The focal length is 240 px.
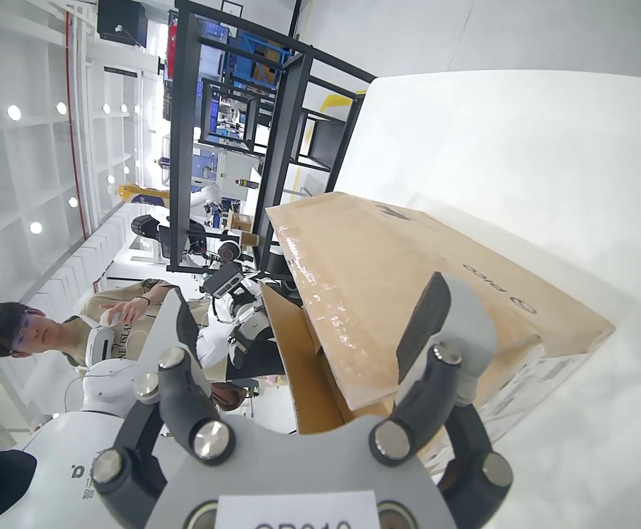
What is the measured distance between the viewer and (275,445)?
0.06 metres

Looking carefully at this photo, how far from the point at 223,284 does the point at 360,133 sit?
519 mm

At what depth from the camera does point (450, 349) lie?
0.07 metres

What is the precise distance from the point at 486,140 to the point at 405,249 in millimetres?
235

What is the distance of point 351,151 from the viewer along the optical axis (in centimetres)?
67.2

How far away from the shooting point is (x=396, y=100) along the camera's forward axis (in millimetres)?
501

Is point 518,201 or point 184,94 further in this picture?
point 184,94

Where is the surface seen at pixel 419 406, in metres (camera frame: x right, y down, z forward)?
(0.027, 0.036, 0.063)

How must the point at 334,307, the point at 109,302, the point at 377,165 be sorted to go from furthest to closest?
the point at 109,302, the point at 377,165, the point at 334,307

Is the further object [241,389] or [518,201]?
[241,389]

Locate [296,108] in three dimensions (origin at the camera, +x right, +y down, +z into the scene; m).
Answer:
(-0.059, -0.501, 0.751)

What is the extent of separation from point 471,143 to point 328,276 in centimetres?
32.1

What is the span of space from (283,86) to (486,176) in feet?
3.04

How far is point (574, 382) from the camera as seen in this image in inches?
8.64

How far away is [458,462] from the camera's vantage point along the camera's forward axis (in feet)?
0.23

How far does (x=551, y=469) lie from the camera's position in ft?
0.74

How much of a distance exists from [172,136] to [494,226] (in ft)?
2.72

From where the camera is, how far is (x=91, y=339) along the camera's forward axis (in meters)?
0.81

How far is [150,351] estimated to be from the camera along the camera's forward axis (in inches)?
3.28

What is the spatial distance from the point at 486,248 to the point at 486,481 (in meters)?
0.31

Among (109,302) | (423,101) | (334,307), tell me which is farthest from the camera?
(109,302)

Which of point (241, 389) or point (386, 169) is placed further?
point (241, 389)

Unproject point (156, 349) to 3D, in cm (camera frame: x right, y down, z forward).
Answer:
(-5.5, 2.9, 8.3)
